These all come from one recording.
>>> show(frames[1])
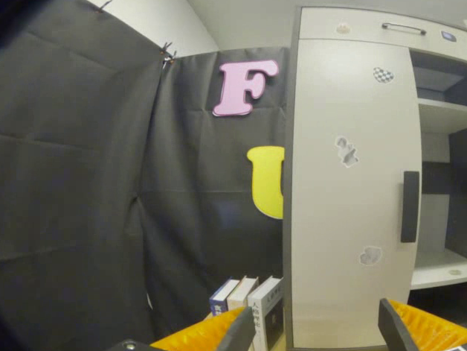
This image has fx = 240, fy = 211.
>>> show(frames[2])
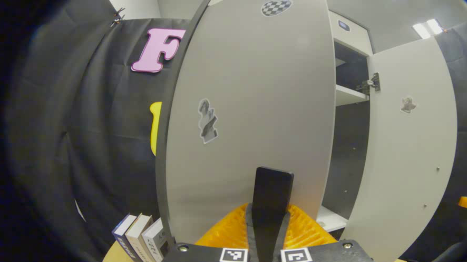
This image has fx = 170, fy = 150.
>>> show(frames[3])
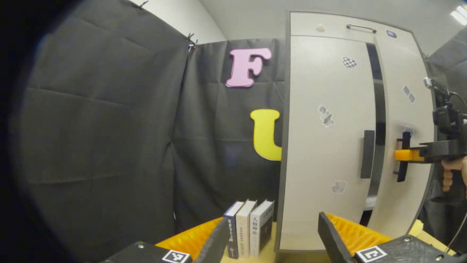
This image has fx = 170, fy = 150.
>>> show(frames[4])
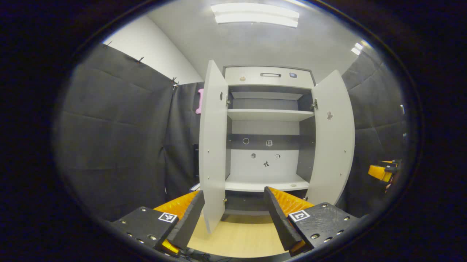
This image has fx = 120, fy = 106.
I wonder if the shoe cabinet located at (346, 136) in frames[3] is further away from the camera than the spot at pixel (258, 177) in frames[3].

no

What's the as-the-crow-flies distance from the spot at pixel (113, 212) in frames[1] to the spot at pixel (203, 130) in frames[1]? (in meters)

approx. 0.558 m

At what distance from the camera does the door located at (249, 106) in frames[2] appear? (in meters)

approx. 0.150 m

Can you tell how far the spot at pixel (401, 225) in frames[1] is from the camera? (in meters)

approx. 0.361 m

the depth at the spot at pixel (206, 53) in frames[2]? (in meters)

approx. 0.167 m

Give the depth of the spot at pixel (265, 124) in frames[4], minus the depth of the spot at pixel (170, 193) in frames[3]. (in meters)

-0.189 m

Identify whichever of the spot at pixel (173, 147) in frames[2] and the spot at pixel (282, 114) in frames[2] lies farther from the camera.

the spot at pixel (173, 147) in frames[2]

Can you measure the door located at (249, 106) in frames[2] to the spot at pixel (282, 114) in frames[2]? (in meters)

approx. 0.032 m

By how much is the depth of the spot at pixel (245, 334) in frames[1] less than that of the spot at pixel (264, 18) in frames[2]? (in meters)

0.031 m

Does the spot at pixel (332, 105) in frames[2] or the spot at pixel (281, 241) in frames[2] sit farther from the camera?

the spot at pixel (332, 105) in frames[2]

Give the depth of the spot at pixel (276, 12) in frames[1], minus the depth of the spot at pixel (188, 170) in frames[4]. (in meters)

1.018 m

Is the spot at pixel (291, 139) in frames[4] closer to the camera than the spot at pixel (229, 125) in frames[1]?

yes

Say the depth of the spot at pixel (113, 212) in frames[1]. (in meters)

approx. 0.876 m

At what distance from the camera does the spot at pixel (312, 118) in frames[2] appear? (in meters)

approx. 0.123 m

